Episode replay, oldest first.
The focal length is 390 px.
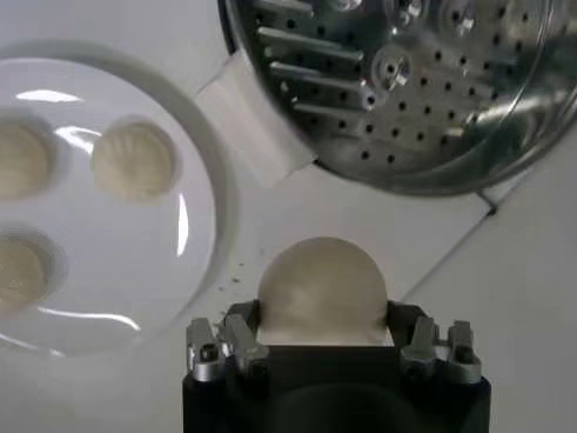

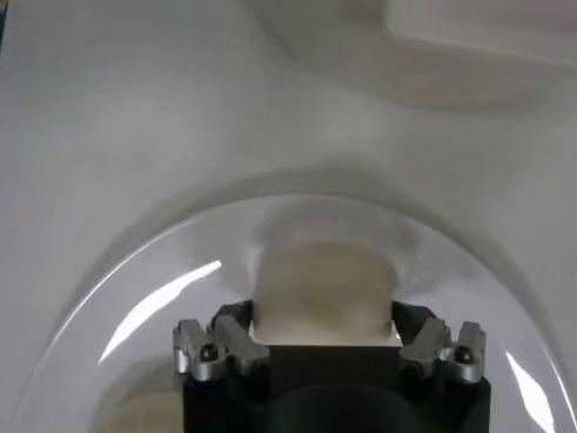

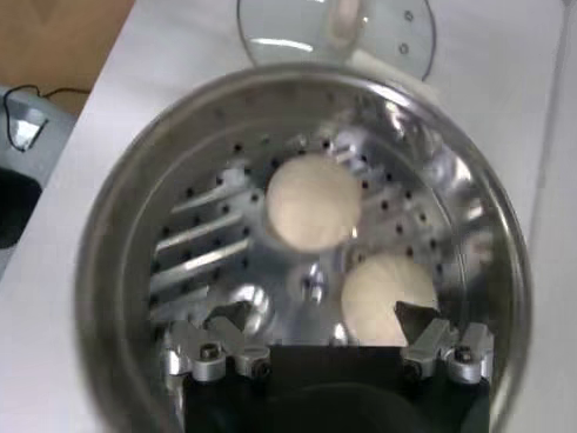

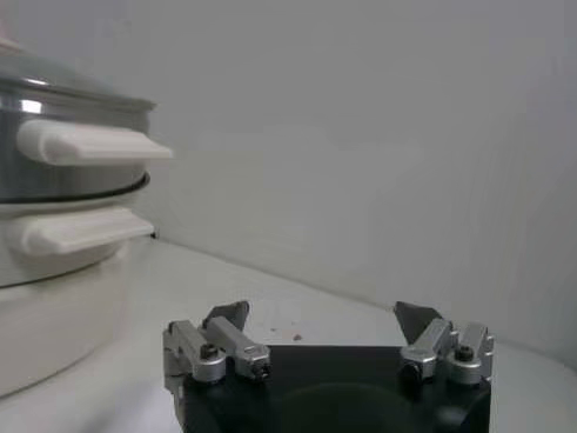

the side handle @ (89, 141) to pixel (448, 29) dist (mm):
429
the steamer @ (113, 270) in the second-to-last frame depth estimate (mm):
263
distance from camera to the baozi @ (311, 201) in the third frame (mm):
284
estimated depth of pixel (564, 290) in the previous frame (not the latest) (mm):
501
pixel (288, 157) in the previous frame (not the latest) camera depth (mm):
327
